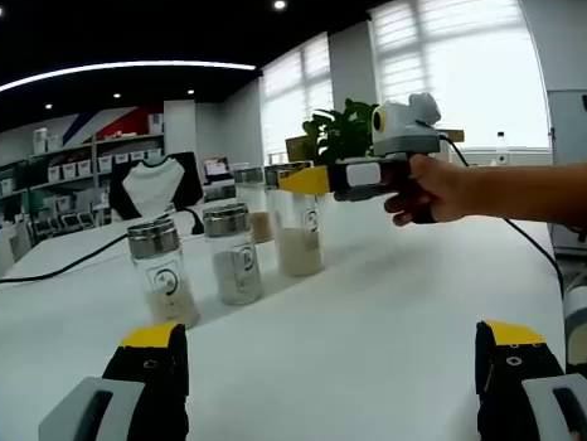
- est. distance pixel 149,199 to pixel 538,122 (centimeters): 269
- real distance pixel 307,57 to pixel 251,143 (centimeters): 187
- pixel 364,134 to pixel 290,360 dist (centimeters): 87
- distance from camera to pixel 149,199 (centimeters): 107
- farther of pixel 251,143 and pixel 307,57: pixel 251,143
